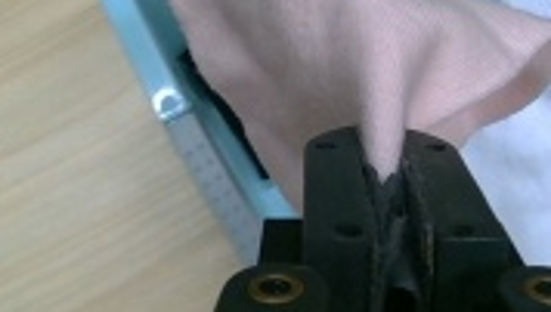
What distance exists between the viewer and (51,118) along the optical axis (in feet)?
1.039

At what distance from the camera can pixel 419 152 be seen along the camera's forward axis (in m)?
0.108

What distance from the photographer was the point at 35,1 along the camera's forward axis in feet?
1.089

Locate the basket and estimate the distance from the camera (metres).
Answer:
(156, 72), 0.229 metres

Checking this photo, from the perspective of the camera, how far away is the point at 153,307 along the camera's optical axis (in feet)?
0.964

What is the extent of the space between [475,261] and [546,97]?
220 millimetres

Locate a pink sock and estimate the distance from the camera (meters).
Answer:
(345, 44), 0.123 meters

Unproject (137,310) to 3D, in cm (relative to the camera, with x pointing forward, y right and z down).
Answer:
(29.4, -5.9, 6.7)

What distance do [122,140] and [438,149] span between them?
0.730 ft

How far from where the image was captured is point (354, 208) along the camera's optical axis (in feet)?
0.285

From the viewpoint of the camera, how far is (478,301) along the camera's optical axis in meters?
0.078

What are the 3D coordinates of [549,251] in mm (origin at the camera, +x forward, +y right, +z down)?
(269, 113, 39)

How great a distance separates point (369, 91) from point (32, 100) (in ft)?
0.791

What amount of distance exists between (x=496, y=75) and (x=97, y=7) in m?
0.238

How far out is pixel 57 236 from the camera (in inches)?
11.93

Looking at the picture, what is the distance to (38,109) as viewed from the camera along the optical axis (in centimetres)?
31.8
